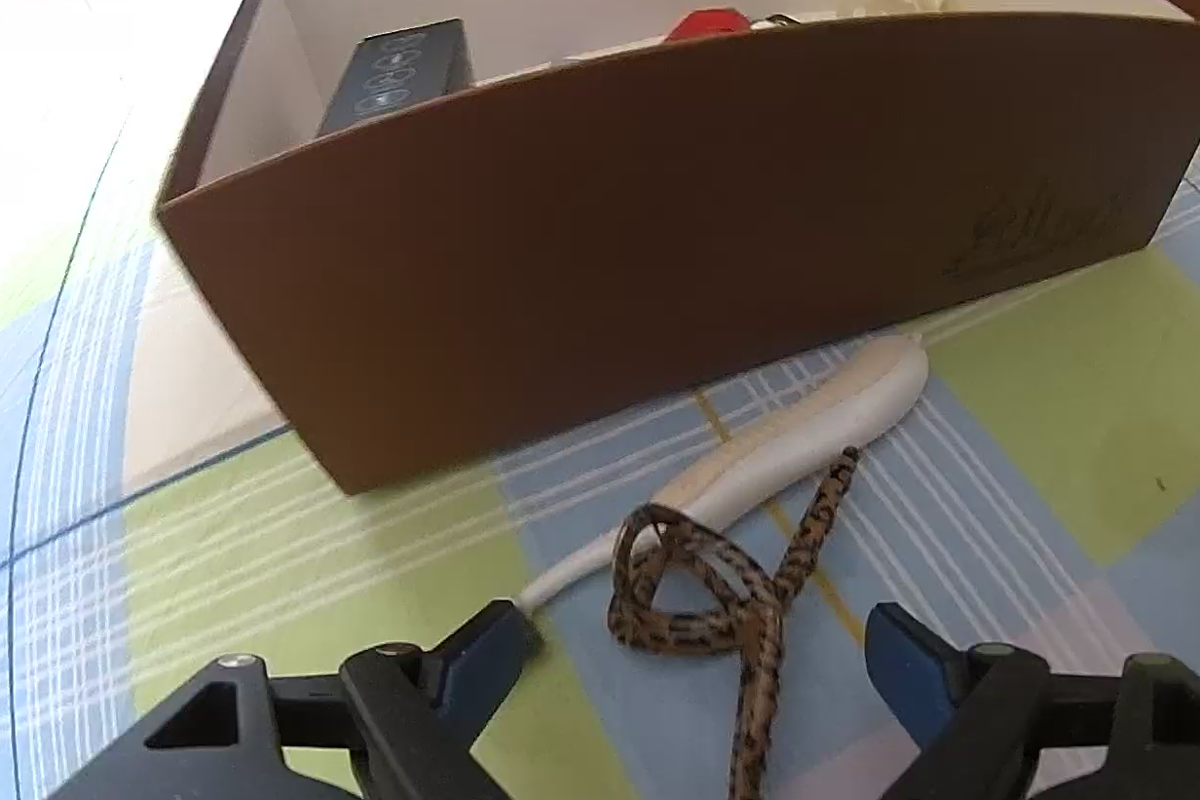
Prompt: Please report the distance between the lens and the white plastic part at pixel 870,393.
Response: approximately 212 millimeters

